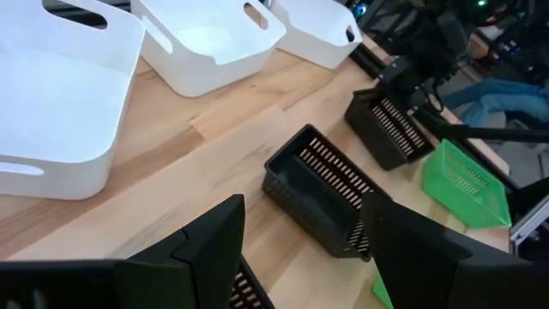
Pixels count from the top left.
The askew white basket at pixel (69, 60) — how much sideways and how much up or down to line up, in cm? Leave out the unit. Count left and down as positive.
Answer:
(+26.0, -5.2)
